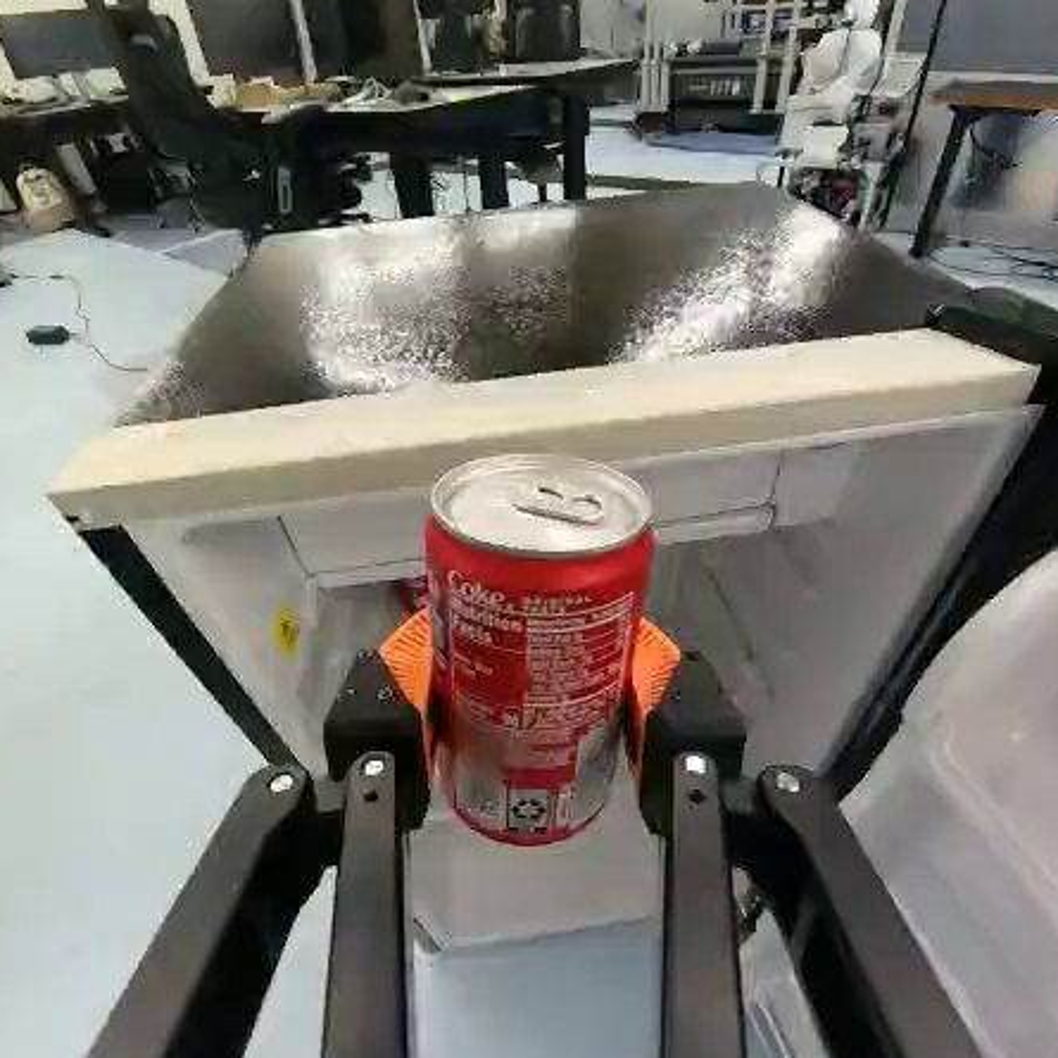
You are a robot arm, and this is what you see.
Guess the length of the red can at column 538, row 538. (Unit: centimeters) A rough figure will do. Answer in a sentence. Based on the photo, the length of the red can at column 538, row 538 is estimated at 12 cm.
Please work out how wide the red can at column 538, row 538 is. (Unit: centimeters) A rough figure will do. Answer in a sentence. Width-wise, the red can at column 538, row 538 comes in at 5 cm.
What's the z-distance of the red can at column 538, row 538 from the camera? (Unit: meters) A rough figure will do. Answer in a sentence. The estimated depth of the red can at column 538, row 538 from the camera is 0.13 m.
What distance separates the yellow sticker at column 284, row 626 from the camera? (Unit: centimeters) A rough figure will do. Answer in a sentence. Seen from the camera, the yellow sticker at column 284, row 626 lies at a depth of 37 cm.
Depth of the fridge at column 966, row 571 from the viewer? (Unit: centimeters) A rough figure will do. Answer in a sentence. From the lens, the fridge at column 966, row 571 is about 32 cm away.
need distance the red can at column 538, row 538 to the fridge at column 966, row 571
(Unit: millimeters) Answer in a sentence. Taking depth into account, the red can at column 538, row 538 and the fridge at column 966, row 571 are 311 mm apart.
